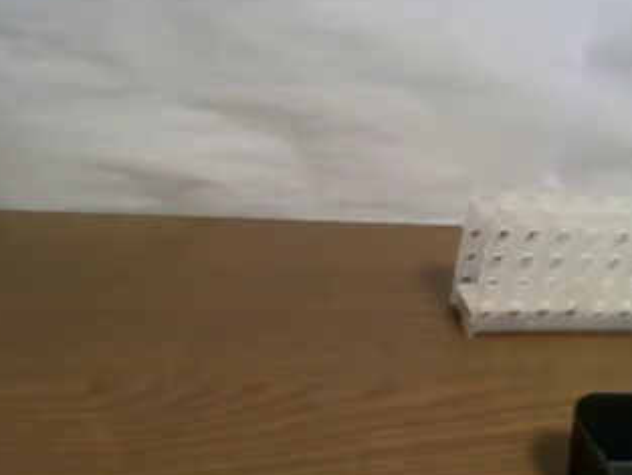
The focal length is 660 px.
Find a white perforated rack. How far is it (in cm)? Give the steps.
Position in the image: (578, 261)
Opposite edges: (587, 196), (589, 330)
Size in pixels = √((589 - 587)² + (330 - 196)²) = 134 px
True size ≈ 9.9 cm
Depth = focal length · true size / size in pixels = 660 · 9.9 / 134 = 48.8 cm
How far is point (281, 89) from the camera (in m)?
0.575
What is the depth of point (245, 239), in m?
0.593
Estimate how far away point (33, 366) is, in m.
0.411
